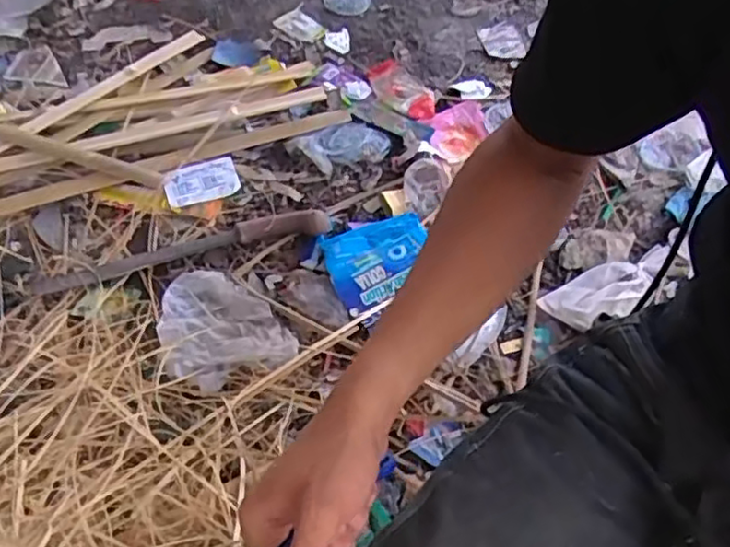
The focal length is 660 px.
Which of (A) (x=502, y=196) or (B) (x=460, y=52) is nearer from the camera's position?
(A) (x=502, y=196)

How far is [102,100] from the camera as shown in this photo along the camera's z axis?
1.067 m

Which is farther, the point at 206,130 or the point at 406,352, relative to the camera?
the point at 206,130

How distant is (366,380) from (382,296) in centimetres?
43.7

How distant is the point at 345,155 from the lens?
3.281 feet

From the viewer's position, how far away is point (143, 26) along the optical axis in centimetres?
119.0

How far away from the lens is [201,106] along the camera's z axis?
41.65 inches

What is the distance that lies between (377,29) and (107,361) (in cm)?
77.8

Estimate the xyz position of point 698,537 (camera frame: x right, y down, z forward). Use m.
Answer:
(0.188, 0.149, 0.379)

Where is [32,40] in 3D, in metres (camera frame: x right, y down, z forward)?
(-0.602, -0.423, 1.189)

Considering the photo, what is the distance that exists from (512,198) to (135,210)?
2.130 ft

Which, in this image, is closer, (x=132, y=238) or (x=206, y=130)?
(x=132, y=238)

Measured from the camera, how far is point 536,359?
827mm

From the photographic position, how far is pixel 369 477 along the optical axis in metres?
0.386

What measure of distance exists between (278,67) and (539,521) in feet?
3.008

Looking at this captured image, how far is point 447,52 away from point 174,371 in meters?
0.743

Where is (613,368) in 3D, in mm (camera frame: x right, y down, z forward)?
(178, 68, 480)

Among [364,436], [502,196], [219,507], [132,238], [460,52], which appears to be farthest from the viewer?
[460,52]

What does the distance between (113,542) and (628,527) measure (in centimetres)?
43.3

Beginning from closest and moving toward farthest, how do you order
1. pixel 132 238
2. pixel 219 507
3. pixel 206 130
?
pixel 219 507 → pixel 132 238 → pixel 206 130

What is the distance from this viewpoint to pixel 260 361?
2.580ft

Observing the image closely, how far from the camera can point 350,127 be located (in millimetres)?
1049

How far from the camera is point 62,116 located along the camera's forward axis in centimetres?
104.8
